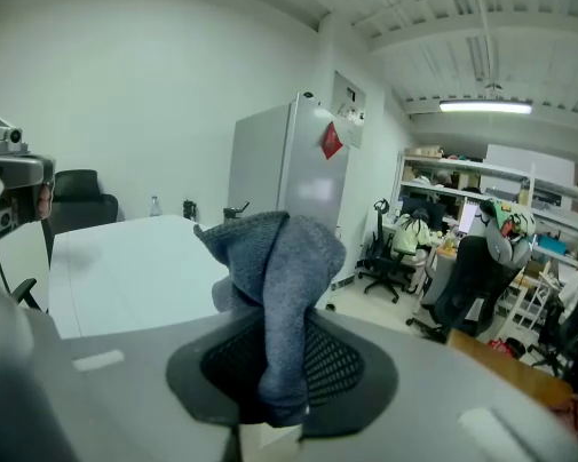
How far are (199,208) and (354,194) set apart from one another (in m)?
1.389

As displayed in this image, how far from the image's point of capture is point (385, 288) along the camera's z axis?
2.010 m

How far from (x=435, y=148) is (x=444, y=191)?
2.137 feet

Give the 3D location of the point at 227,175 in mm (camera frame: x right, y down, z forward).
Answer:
(-435, -387, 1135)

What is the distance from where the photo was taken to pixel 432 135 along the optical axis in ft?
7.574

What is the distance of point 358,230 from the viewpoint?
6.108 feet

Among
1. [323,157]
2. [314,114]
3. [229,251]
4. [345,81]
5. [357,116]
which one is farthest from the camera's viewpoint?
[357,116]

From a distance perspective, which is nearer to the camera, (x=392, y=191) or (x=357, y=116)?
(x=357, y=116)

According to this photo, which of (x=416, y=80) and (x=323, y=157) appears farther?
(x=416, y=80)

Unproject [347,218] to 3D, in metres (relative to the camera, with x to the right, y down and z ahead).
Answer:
(0.585, -0.118, 1.671)

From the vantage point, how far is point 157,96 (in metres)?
0.714

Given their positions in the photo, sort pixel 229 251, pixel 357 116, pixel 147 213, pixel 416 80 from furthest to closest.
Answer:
1. pixel 416 80
2. pixel 357 116
3. pixel 147 213
4. pixel 229 251

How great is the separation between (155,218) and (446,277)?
4.957ft

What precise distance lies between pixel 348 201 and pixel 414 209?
125.0 centimetres

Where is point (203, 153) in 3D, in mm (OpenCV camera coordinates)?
(-565, -502, 999)

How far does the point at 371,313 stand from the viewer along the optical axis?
1557mm

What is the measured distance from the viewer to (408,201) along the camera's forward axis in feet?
7.116

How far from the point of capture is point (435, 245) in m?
1.657

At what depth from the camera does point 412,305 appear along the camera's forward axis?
1668mm

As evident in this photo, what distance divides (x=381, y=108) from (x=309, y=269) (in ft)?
7.389

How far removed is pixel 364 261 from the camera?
8.153 feet

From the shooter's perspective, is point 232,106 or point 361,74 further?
point 361,74

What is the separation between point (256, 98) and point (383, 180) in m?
2.037
